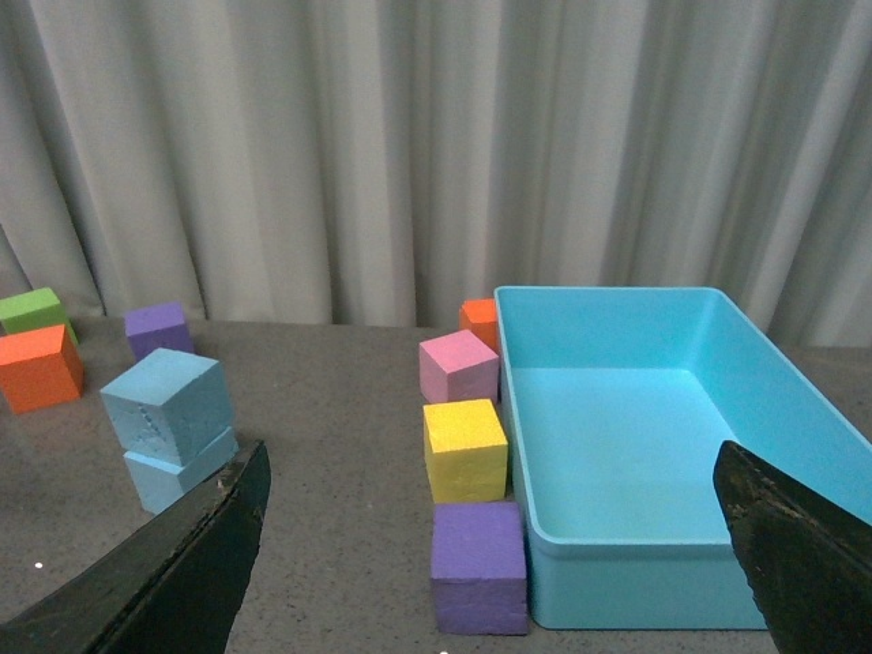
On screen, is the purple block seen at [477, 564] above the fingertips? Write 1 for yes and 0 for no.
0
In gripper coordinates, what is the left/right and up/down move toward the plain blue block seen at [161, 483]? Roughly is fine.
22 centimetres left / 24 centimetres down
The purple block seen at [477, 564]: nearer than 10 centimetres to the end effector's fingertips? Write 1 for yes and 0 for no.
0
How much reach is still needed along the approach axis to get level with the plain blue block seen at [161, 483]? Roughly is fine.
Approx. 23 centimetres
